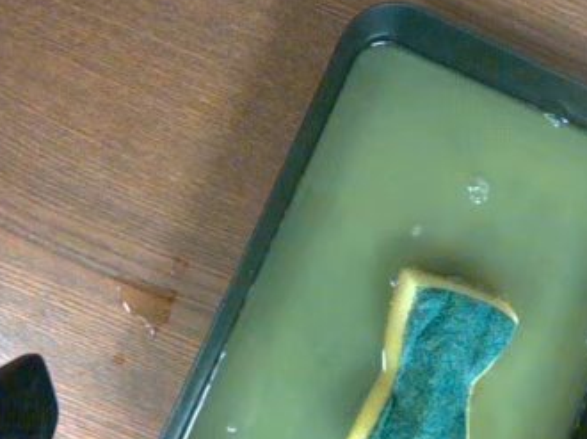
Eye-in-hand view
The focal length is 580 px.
- What is the lateral distance, with direction, from the gripper tips to the sponge located at x=450, y=329?
[A] 4.8 cm right [B] 4.8 cm left
- [A] 4.8 cm right
- How much reach is still needed along the approach axis to get level with the sponge located at x=450, y=329?
[A] 8.7 cm [B] 13.1 cm
- [B] 13.1 cm
